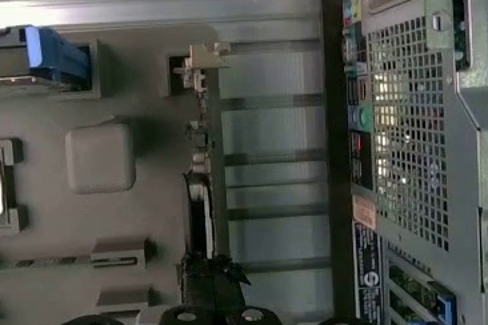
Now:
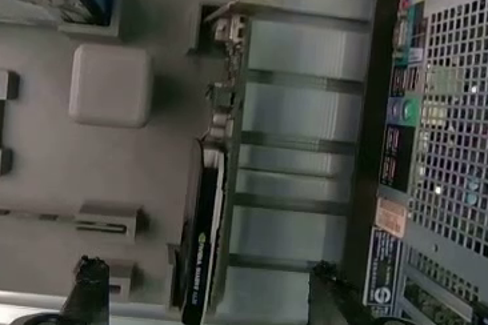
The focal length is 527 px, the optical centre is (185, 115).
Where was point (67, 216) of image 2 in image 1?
[84, 256]
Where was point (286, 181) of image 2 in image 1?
[271, 192]
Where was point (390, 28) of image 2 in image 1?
[337, 45]
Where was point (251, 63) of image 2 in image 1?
[222, 94]
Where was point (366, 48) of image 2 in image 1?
[321, 64]
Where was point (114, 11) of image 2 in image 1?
[93, 76]
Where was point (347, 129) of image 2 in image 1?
[317, 137]
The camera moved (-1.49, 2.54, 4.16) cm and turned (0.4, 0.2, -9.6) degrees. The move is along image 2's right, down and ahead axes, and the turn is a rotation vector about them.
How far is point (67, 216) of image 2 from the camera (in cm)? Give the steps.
In image 1: (84, 256)
Lens distortion: small
With the camera's turn undone = (84, 256) rotated by (-0.4, -0.2, 9.6) degrees = (59, 241)
Disparity in y = 241 - 216 = 25 px
Pixels from centre = 241 - 115 = 126 px
Depth = (focal length * move down - pixels from centre * move ahead) / disparity = (527 * 2.54 - 126 * 4.16) / 25 = (1338.58 - 524.16) / 25 = 814.42 / 25 = 32.6 cm
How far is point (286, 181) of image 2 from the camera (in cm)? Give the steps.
In image 1: (271, 192)
Lens distortion: small
With the camera's turn undone = (271, 192) rotated by (-0.4, -0.2, 9.6) degrees = (255, 209)
Disparity in x = 255 - 286 = -31 px
Pixels from centre = 255 - 185 = 70 px
Depth = (focal length * move right - pixels from centre * move ahead) / disparity = (527 * (-1.49) - 70 * 4.16) / (-31) = (-785.23 - 291.2) / (-31) = -1076.43 / (-31) = 34.7 cm
